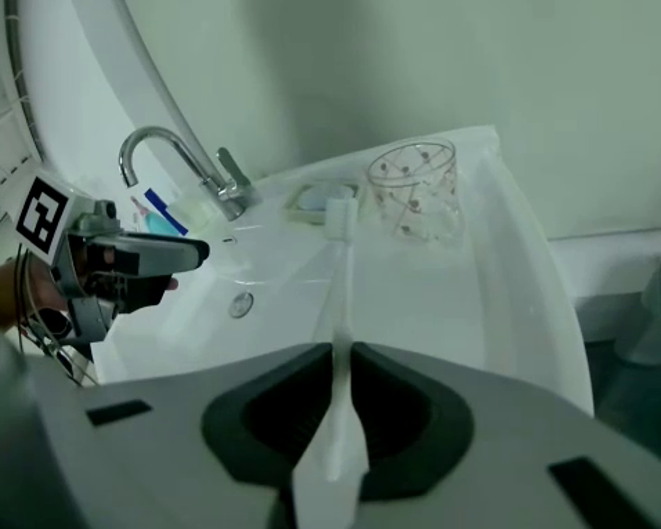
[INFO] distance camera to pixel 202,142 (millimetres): 549
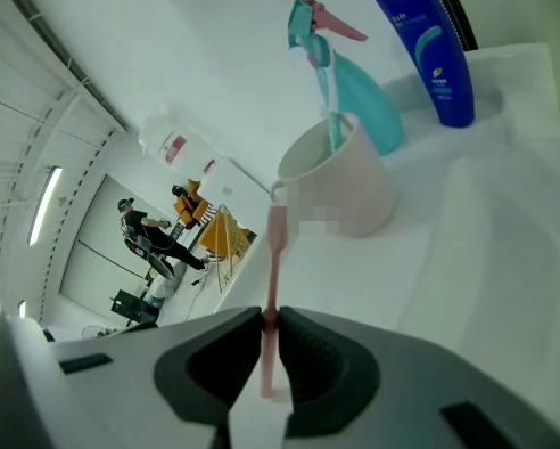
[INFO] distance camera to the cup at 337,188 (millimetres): 123
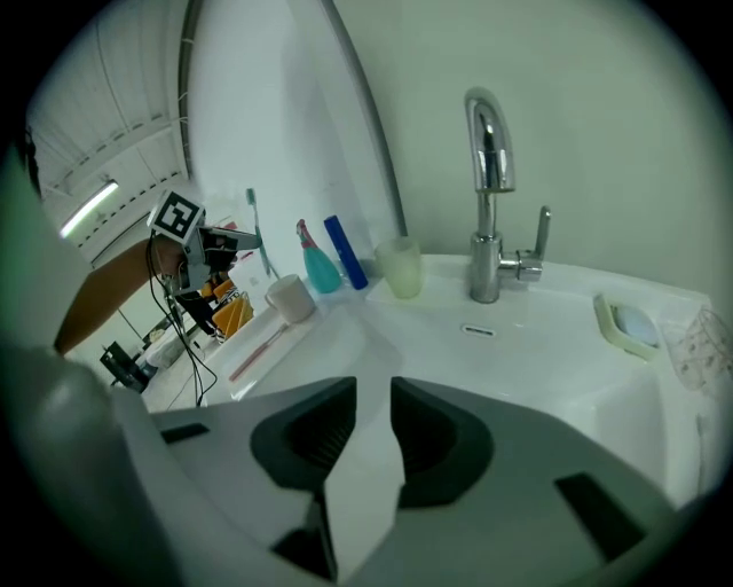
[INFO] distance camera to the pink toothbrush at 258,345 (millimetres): 357
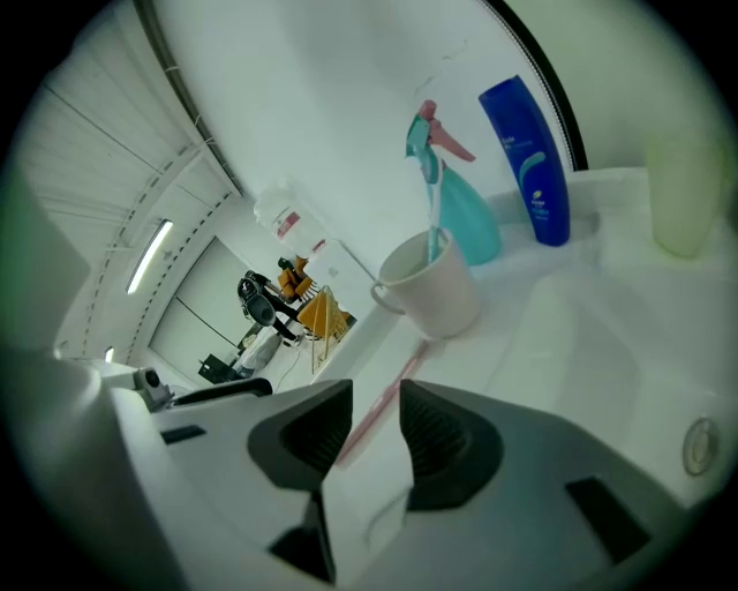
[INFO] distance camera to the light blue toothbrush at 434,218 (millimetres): 164
